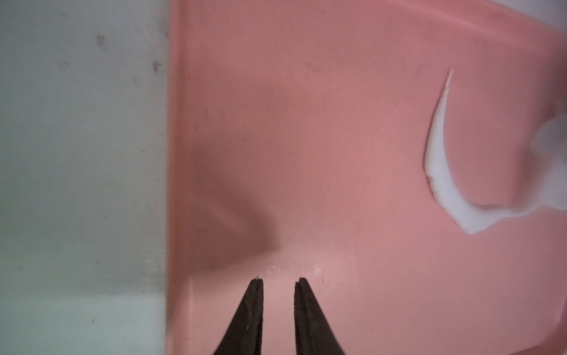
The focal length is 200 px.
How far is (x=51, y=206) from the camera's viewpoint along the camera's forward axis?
0.092 metres

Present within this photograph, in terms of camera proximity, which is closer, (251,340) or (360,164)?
(251,340)

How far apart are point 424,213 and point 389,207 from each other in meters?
0.031

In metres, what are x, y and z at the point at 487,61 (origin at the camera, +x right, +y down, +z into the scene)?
(0.140, -0.073, 0.135)

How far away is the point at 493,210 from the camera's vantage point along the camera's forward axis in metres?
0.154

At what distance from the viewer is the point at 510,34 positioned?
13.7 cm

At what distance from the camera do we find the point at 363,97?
0.384ft

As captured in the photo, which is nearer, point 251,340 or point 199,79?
point 251,340

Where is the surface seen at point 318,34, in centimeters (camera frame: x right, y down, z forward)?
(2.0, -7.0, 10.6)

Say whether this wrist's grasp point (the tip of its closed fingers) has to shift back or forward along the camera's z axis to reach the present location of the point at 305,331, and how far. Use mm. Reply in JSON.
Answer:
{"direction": "back", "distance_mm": 29}

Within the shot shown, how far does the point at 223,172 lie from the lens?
0.347ft

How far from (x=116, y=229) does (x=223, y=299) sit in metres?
0.066

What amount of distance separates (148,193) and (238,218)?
1.83 inches

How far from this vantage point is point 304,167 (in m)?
0.115

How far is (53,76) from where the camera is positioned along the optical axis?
0.284ft

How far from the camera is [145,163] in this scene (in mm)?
98

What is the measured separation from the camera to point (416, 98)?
0.125 meters

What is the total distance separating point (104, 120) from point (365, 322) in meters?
0.194

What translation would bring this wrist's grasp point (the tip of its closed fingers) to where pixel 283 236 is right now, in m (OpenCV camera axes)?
(0.001, -0.016, 0.023)

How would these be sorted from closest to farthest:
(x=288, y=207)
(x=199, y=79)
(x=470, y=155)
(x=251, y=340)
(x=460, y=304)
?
(x=251, y=340)
(x=199, y=79)
(x=288, y=207)
(x=470, y=155)
(x=460, y=304)

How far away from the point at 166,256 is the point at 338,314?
11.5 centimetres

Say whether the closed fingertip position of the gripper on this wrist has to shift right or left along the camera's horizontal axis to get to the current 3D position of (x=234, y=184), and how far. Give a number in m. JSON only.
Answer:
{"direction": "left", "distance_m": 0.025}

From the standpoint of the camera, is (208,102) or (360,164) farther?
(360,164)

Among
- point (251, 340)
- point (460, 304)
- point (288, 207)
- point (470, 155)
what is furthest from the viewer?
point (460, 304)

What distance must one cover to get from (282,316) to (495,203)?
180mm

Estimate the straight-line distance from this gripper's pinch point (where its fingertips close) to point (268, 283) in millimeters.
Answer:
30

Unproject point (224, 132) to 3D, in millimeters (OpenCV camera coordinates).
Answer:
(-29, -21, 103)
